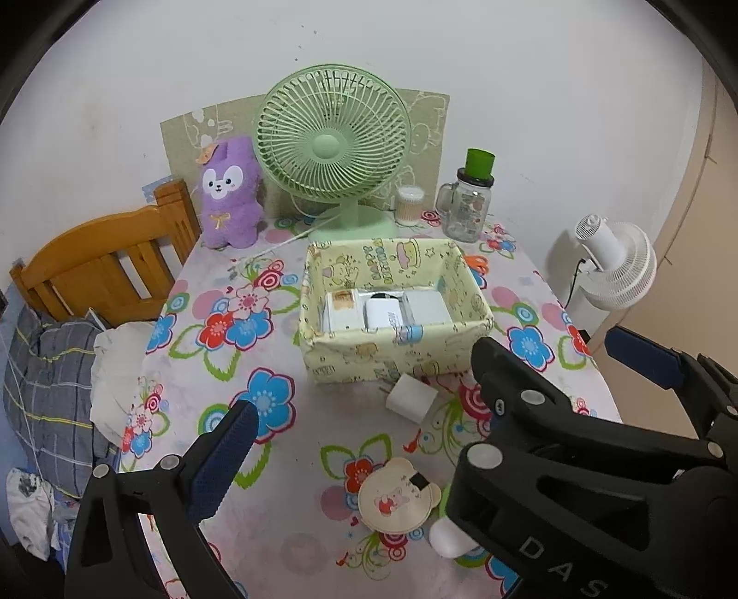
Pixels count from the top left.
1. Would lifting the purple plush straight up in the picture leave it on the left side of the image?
yes
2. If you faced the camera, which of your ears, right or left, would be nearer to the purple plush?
right
